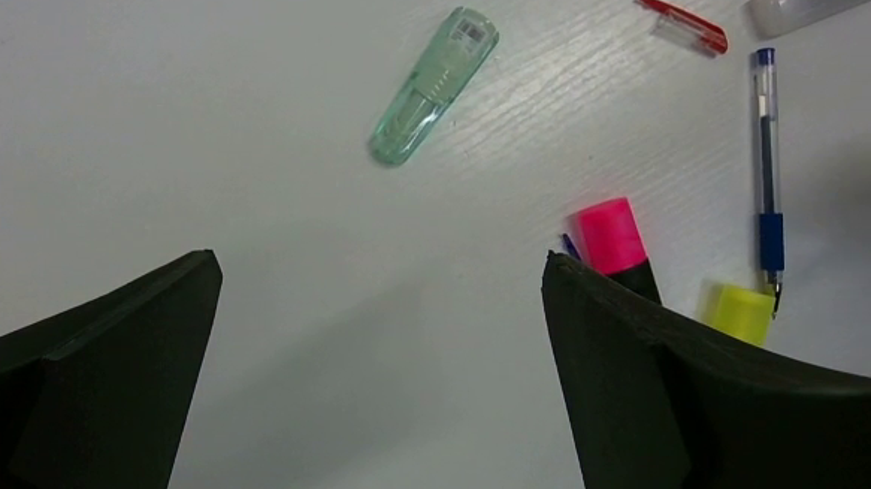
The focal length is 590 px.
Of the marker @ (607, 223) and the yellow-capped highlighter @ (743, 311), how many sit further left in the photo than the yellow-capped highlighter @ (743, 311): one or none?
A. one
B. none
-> A. one
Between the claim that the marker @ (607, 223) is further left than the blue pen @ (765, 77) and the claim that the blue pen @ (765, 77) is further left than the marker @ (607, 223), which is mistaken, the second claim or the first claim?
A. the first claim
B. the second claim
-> B. the second claim
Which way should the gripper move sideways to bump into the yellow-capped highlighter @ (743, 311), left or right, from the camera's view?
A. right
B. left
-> A. right
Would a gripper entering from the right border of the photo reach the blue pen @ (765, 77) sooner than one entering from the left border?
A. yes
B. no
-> A. yes
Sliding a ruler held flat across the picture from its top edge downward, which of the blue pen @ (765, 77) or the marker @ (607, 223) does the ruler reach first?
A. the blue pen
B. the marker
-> A. the blue pen
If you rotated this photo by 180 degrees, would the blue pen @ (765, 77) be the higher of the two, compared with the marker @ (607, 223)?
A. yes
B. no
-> B. no
